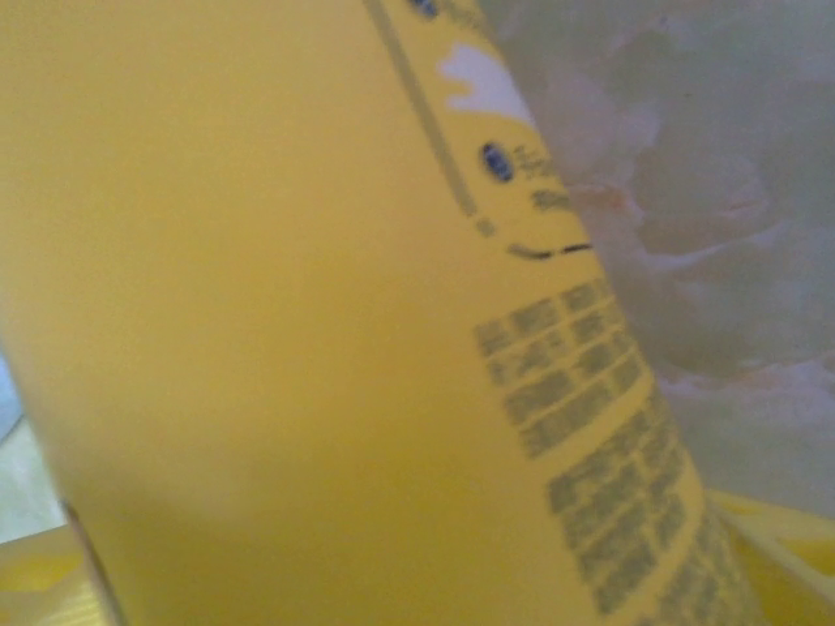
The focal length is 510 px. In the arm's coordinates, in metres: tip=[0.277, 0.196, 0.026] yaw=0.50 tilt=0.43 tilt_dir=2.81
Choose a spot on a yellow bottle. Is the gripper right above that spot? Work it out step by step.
Yellow bottle: at (337, 387)
Where the gripper would land: (451, 478)
Gap right in the picture ≈ 0.006 m, ignoring height (the point only appears left of the landing spot because of the viewpoint)
Gap up in the picture ≈ 0.036 m
Picture right, in the arm's axes = (cos(yaw), sin(yaw)) = (cos(0.50), sin(0.50)) = (0.878, 0.479)
Picture up, in the arm's axes = (-sin(yaw), cos(yaw)) = (-0.479, 0.878)
Move = gap right × picture right + gap up × picture up = 0.006 × (0.878, 0.479) + 0.036 × (-0.479, 0.878) = (-0.012, 0.034) m
Target = tip + move = (0.277, 0.196) + (-0.012, 0.034) = (0.265, 0.230) m
Distance to move = √((-0.012)² + 0.034²) = 0.036 m
Lined up (within 0.02 m)? 0.036 ≥ 0.02, so no
